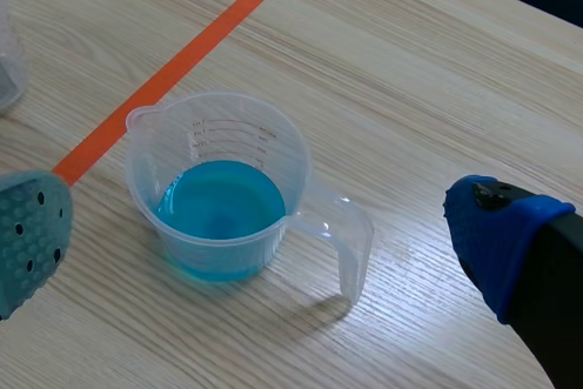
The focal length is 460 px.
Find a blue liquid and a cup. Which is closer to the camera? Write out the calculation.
Blue liquid: at (220, 200), depth ~ 30.4 cm
Cup: at (186, 133), depth ~ 26.6 cm
Comparison: 26.6 < 30.4
Closer: cup
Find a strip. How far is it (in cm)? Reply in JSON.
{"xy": [79, 160], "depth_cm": 32.3}
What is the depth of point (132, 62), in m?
0.38
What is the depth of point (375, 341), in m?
0.29
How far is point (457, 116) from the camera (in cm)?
39.5
